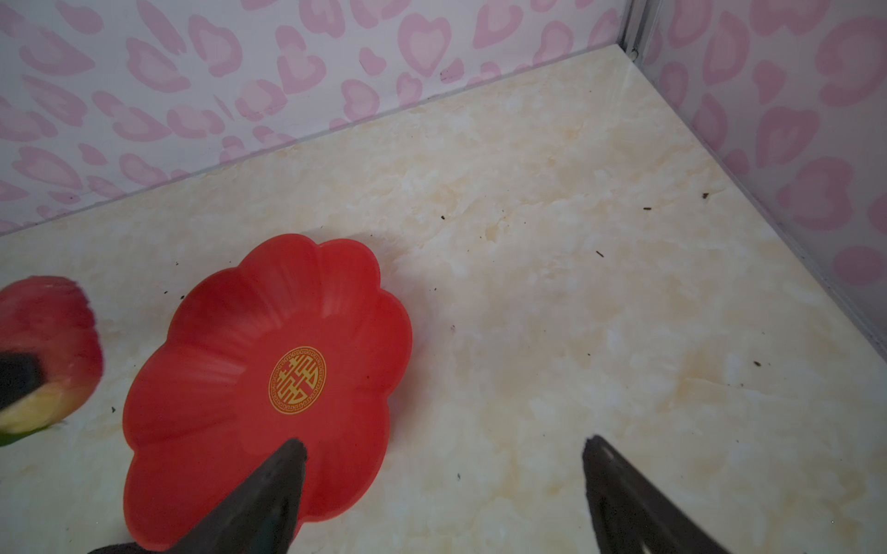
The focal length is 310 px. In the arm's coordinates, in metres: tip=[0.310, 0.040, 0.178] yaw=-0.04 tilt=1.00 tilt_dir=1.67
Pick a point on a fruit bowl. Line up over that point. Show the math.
Fruit bowl: pixel (282, 358)
Where the gripper would land: (485, 461)
Error right in the image ~ -0.197 m
Error up in the image ~ 0.085 m
Image right, in the arm's axes = (cos(yaw), sin(yaw)) = (cos(-0.04), sin(-0.04)) = (0.999, -0.040)
Image up, in the arm's axes = (-sin(yaw), cos(yaw)) = (0.040, 0.999)
Move = error right * image right + error up * image up = -0.197 * (0.999, -0.040) + 0.085 * (0.040, 0.999) = (-0.193, 0.093) m
New position = tip + move = (0.310, 0.040) + (-0.193, 0.093) = (0.117, 0.133) m
Length of the move = sqrt((-0.193)**2 + 0.093**2) = 0.214 m
Lined up already (within 0.02 m)? 0.214 >= 0.02, so no
